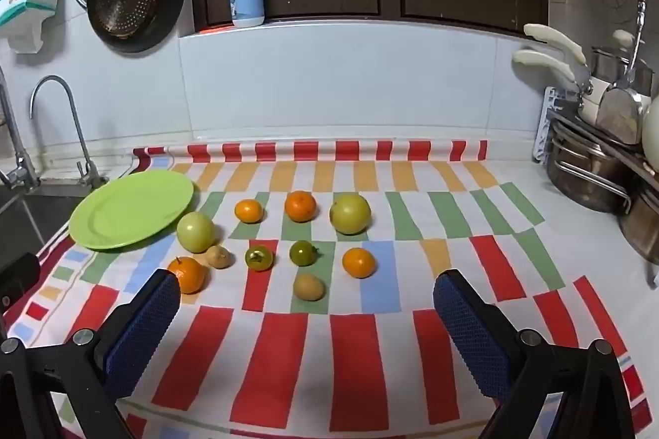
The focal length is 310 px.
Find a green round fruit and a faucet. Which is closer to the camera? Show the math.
Green round fruit: at (351, 215), depth ≈ 35.9 cm
Faucet: at (90, 177), depth ≈ 52.4 cm
Comparison: 35.9 < 52.4
Answer: green round fruit
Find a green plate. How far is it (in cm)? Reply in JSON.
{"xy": [140, 204], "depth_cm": 45.1}
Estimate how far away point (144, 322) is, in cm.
7.4
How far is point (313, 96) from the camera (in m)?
0.538
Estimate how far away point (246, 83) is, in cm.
53.2
